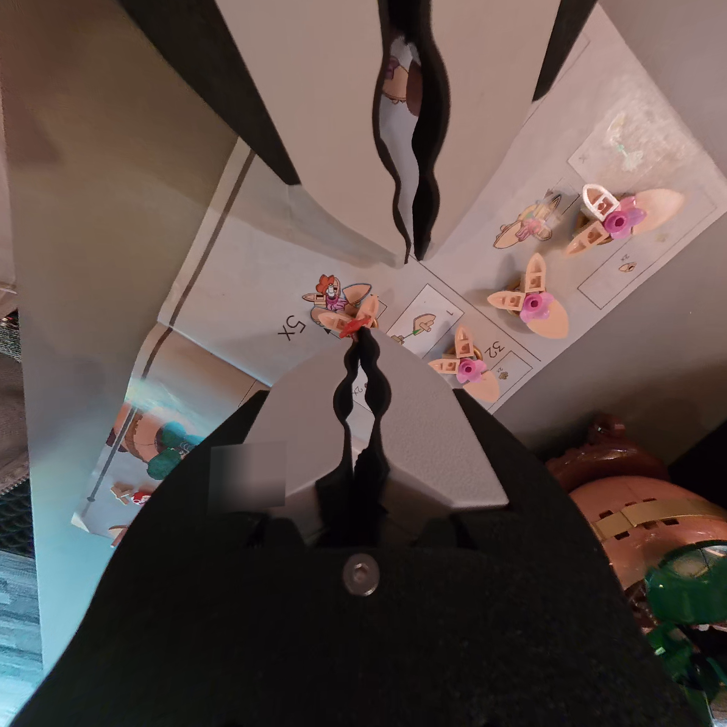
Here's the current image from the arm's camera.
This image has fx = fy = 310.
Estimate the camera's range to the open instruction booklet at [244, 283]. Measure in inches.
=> 5.8 inches
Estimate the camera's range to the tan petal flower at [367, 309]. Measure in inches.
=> 5.5 inches
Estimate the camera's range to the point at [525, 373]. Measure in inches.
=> 6.5 inches
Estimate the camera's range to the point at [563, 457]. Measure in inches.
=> 6.5 inches
